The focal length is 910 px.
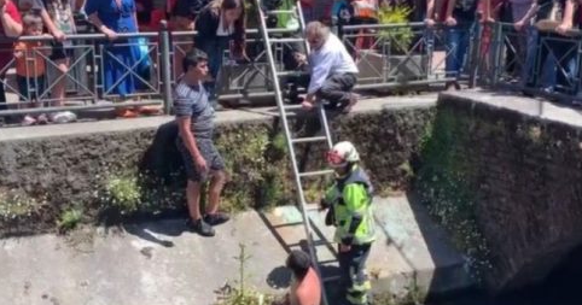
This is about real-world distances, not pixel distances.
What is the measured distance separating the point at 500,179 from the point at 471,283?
1.30m

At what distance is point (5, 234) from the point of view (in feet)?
28.7

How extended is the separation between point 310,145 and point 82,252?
272cm

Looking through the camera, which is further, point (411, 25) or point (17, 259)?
point (411, 25)

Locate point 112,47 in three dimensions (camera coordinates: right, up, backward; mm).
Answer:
(-1819, 1073, -9358)

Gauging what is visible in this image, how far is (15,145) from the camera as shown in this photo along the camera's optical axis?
8.58 m

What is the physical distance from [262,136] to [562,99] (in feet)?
10.7

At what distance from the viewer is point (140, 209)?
9.27m

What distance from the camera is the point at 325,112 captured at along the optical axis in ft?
32.7

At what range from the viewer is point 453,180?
10400 millimetres

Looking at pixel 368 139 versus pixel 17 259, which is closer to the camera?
pixel 17 259

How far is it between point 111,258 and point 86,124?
138 cm

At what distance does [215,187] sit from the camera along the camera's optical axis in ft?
30.5

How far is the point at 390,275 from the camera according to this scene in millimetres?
9684

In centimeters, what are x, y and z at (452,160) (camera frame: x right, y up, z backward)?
(186, -10, -1038)

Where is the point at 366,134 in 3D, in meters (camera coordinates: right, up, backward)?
(0.86, 0.21, -10.25)

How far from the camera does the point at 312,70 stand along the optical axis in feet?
32.2

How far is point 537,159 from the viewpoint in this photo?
30.1ft

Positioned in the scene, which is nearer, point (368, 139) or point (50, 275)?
point (50, 275)

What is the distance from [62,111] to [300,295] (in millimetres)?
3098

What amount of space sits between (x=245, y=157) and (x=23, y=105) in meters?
2.32
